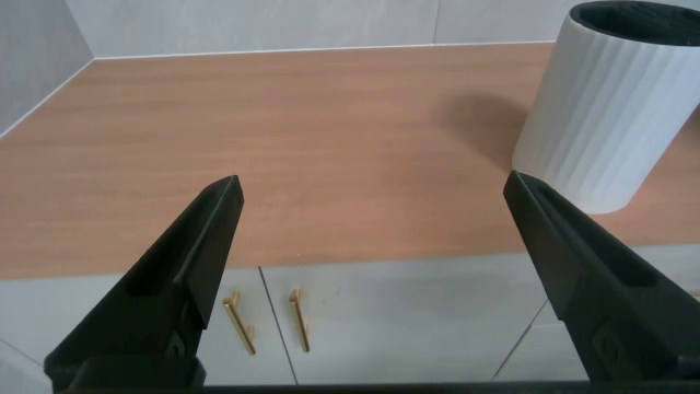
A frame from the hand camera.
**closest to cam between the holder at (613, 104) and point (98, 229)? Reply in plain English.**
Between the holder at (613, 104) and point (98, 229), the one more in the foreground is the holder at (613, 104).

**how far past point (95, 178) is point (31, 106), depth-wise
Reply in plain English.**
Relative to point (95, 178), point (31, 106) is further back by 5.5 in.

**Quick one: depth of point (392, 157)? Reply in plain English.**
Along the camera's viewing axis, point (392, 157) is 20.7 in out.

